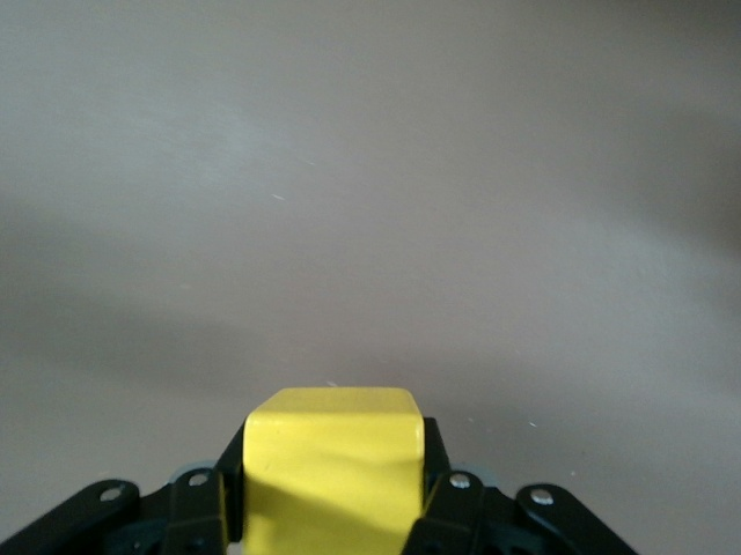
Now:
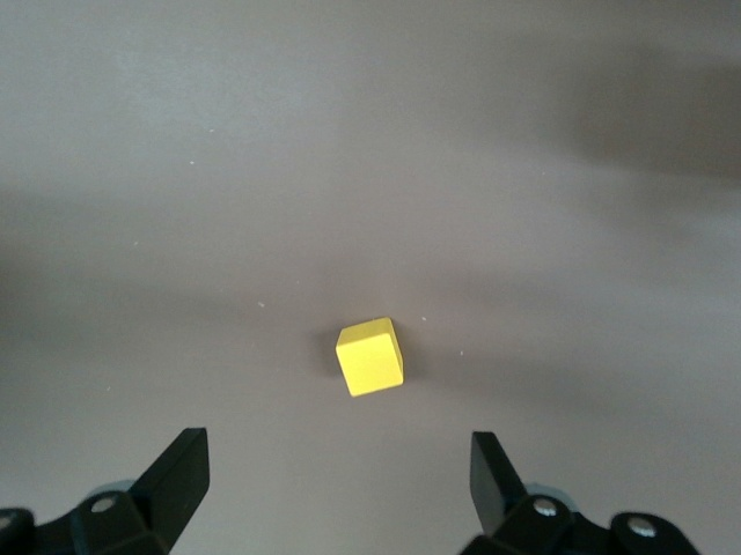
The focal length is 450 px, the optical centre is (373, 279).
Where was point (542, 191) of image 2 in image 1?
[691, 284]
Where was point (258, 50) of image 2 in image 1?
[383, 78]
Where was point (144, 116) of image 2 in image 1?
[227, 132]
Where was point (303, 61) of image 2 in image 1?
[434, 99]
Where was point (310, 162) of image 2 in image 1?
[423, 214]
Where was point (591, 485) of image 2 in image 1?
out of view
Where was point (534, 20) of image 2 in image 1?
[700, 93]
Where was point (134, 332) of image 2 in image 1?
[153, 400]
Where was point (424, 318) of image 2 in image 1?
[533, 423]
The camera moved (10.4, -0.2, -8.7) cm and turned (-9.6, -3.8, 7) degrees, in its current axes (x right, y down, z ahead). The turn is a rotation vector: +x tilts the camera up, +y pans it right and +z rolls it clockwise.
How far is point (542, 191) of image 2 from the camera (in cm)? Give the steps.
In image 1: (691, 284)
Lens distortion: small
Corrected for the turn = (691, 284) rotated by (9.6, 3.8, -7) degrees = (738, 163)
Shift in x = 738 - 542 = 196 px
Pixels from centre = 738 - 373 = 365 px
Depth = (focal length * move right - pixels from centre * move ahead) / shift = (450 * 10.4 - 365 * (-8.7)) / 196 = (4680 - (-3175.5)) / 196 = 7855.5 / 196 = 40.1 cm
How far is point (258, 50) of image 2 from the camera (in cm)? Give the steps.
In image 1: (383, 78)
Lens distortion: small
Corrected for the turn = (383, 78) rotated by (9.6, 3.8, -7) degrees = (383, -23)
Shift in x = 383 - 258 = 125 px
Pixels from centre = 383 - 373 = 10 px
Depth = (focal length * move right - pixels from centre * move ahead) / shift = (450 * 10.4 - 10 * (-8.7)) / 125 = (4680 - (-87)) / 125 = 4767 / 125 = 38.1 cm
